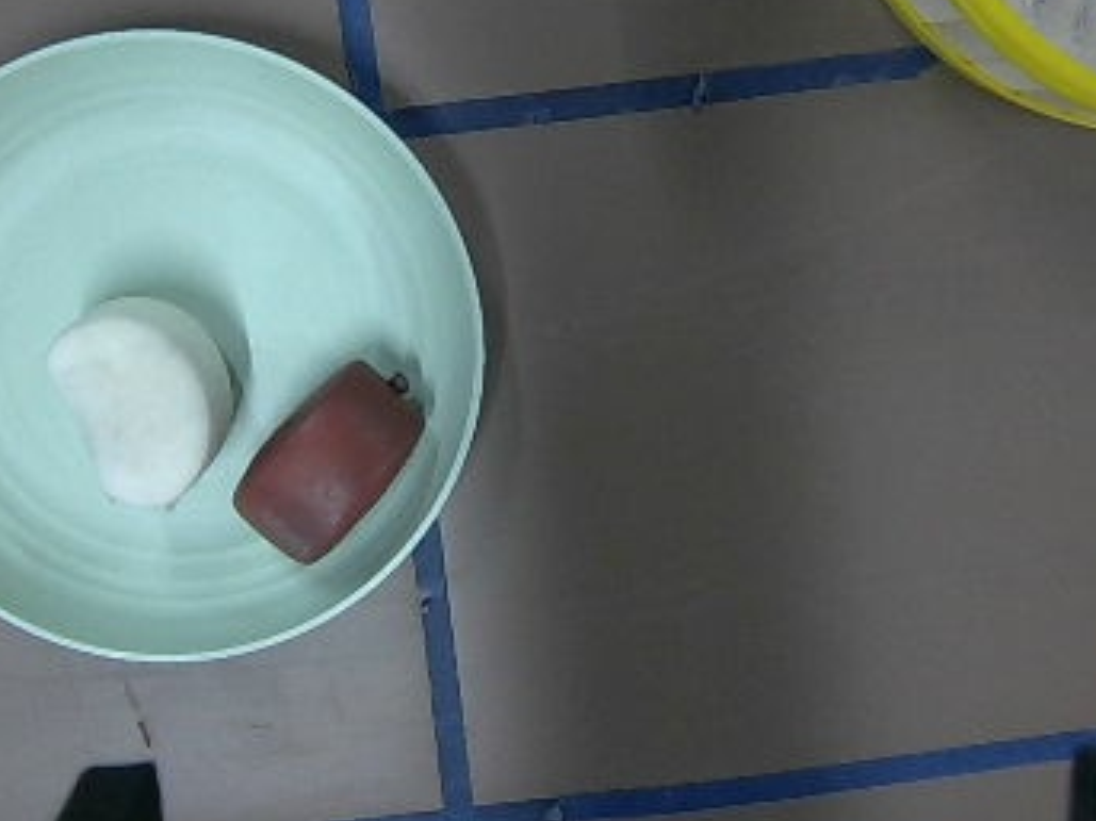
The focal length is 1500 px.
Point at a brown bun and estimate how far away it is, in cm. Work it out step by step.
Position in the image: (333, 464)
Opposite edges: (265, 534), (399, 388)
Apparent size = √((399 - 265)² + (534 - 388)²) = 198 px
Physical size ≈ 5.9 cm
Depth = focal length × physical size / apparent size = 1500 × 5.9 / 198 = 44.7 cm
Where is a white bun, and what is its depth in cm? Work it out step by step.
Position in the image: (145, 397)
Opposite edges: (106, 301), (192, 484)
Apparent size = √((192 - 106)² + (484 - 301)²) = 202 px
Physical size ≈ 6.0 cm
Depth = focal length × physical size / apparent size = 1500 × 6.0 / 202 = 44.6 cm
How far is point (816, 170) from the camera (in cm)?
47.6
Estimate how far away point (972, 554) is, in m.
0.50
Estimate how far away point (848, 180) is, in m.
0.48
